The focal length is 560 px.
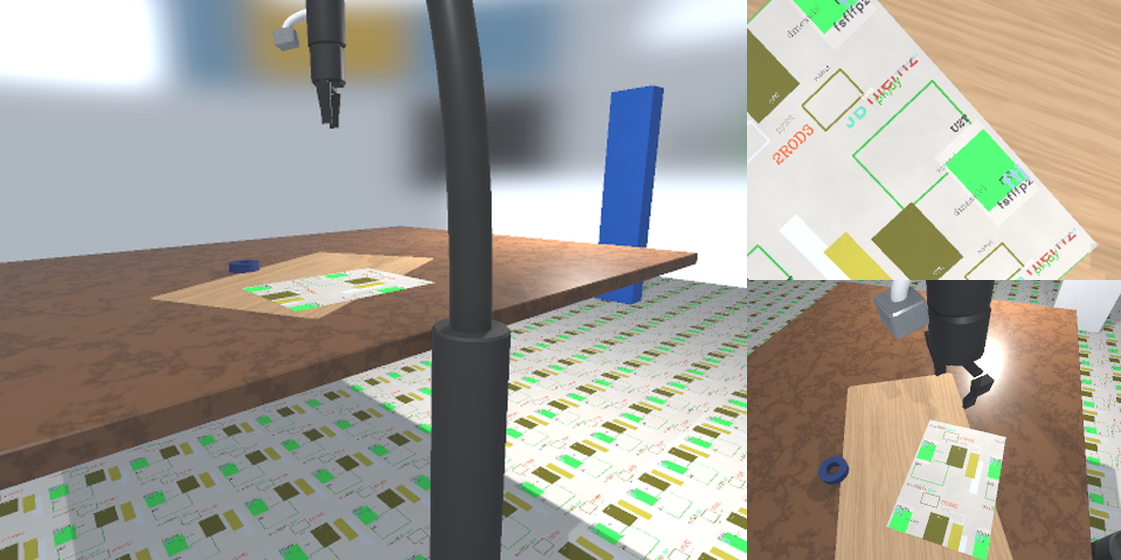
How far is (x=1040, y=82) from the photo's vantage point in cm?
42.4

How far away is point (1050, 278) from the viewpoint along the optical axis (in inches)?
17.13

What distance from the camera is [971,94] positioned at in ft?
1.369

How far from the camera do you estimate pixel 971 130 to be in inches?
16.49

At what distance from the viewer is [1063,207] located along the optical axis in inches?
17.03

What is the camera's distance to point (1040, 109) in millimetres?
425

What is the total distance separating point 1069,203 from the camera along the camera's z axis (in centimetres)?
43.3
